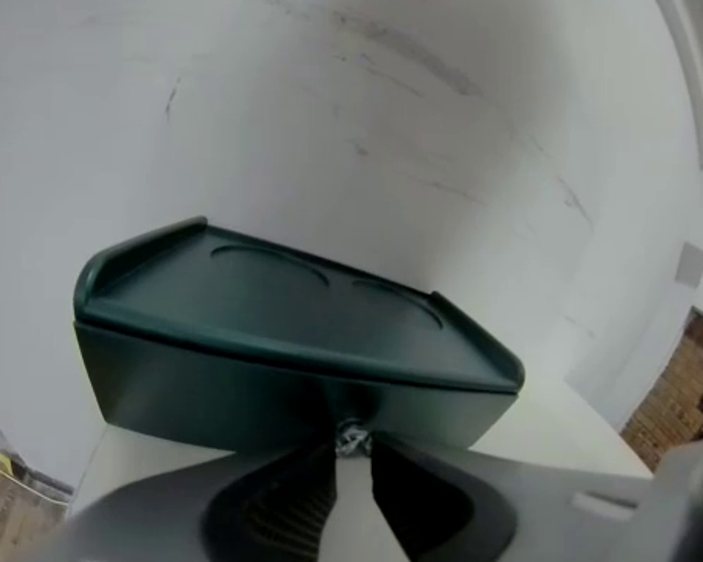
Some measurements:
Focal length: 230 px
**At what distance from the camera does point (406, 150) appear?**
About 20.1 cm.

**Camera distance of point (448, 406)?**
About 11.3 cm.

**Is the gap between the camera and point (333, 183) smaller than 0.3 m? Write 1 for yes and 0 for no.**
1

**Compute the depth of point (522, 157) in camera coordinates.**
About 22.7 cm.

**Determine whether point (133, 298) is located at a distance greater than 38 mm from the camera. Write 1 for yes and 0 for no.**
1

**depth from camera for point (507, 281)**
About 28.2 cm.

